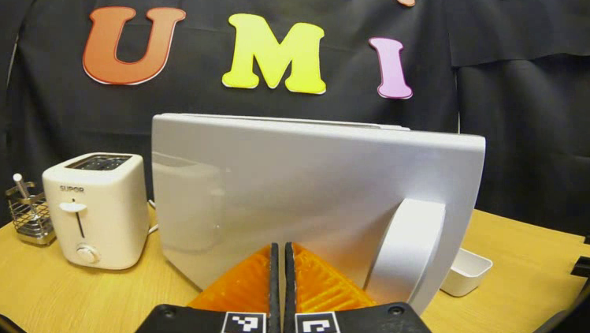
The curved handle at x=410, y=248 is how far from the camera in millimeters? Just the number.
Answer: 101
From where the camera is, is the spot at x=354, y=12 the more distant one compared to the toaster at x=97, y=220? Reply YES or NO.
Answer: YES
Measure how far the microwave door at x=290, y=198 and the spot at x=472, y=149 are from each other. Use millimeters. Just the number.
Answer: 108
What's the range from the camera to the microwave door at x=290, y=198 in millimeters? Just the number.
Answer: 155
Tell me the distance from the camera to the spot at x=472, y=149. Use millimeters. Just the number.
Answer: 100
